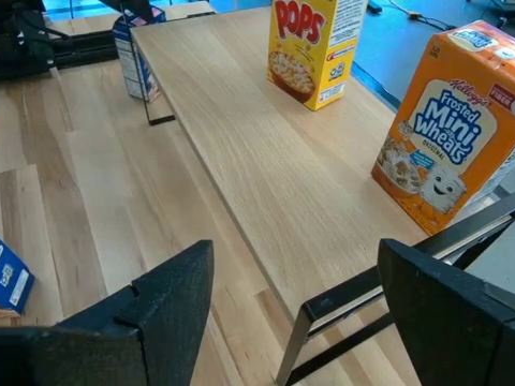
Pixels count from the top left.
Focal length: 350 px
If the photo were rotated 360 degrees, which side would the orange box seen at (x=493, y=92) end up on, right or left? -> right
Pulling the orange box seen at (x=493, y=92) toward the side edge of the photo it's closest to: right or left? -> right
